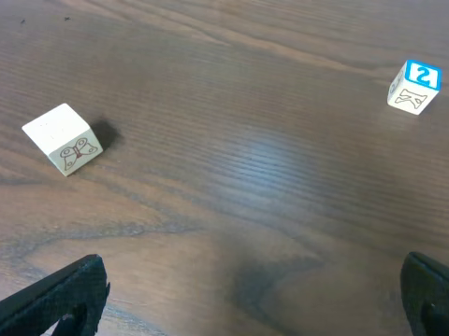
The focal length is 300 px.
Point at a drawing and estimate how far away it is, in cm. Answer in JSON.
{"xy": [71, 153], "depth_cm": 19.7}
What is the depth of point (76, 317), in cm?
8.6
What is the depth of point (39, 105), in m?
0.234
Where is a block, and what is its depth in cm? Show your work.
Location: (61, 133)
Opposite edges: (45, 112), (82, 165)
Size in pixels = sqrt((82 - 45)^2 + (165 - 112)^2) = 65 px
True size ≈ 4.0 cm
Depth = focal length * true size / size in pixels = 300 * 4.0 / 65 = 18.5 cm
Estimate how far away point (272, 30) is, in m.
0.310
